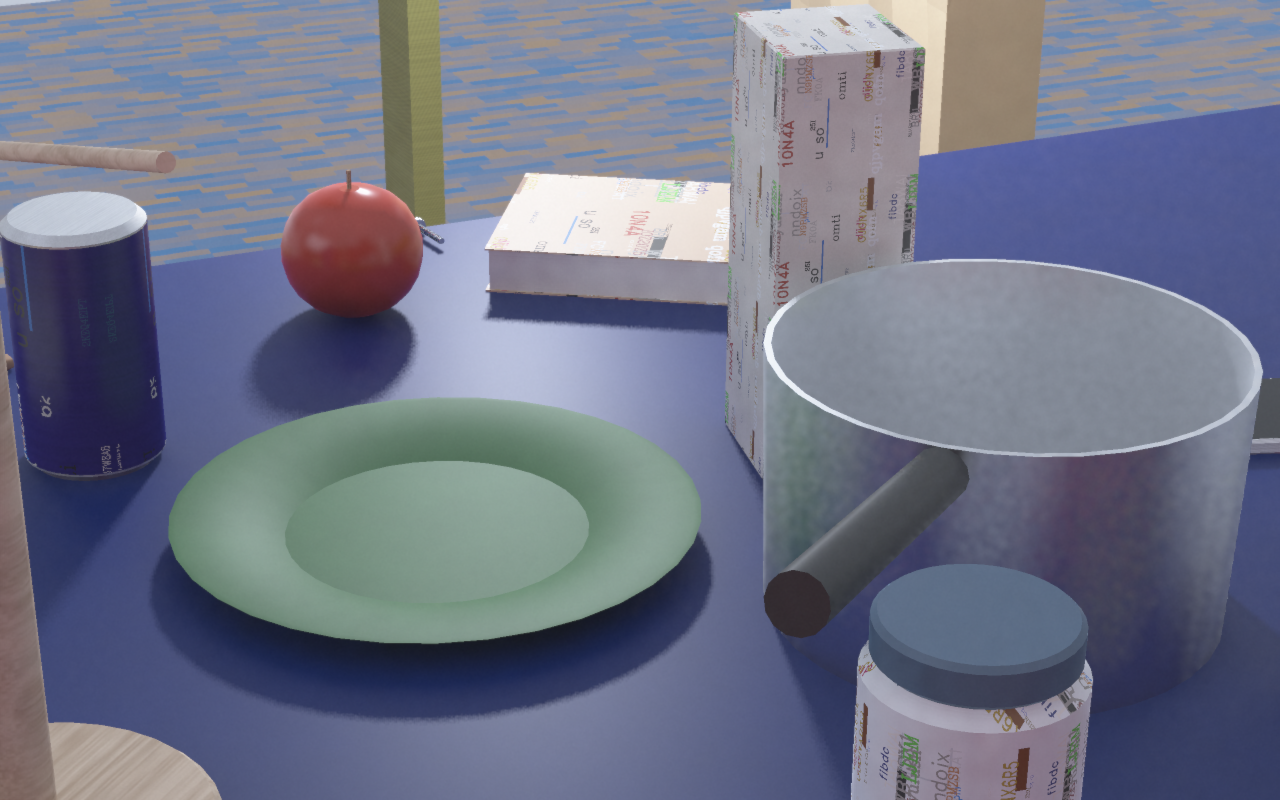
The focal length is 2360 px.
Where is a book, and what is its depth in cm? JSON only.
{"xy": [613, 239], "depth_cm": 131.8}
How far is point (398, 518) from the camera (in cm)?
105.9
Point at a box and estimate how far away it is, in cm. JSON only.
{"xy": [813, 172], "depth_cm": 103.5}
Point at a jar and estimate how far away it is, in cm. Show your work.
Pixel: (972, 689)
Opposite edges: (857, 682), (1092, 682)
Apparent span = 1092 - 857 = 235 px
Physical span ~ 7.1 cm
Distance = focal length * physical span / apparent span = 2360 * 7.1 / 235 = 71.3 cm
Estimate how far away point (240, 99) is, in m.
4.735
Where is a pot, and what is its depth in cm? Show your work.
Pixel: (1010, 510)
Opposite edges: (763, 451), (1240, 508)
Apparent span = sqrt((1240 - 763)**2 + (508 - 451)**2) = 480 px
Physical span ~ 19.0 cm
Distance = focal length * physical span / apparent span = 2360 * 19.0 / 480 = 93.4 cm
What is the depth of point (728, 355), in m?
1.141
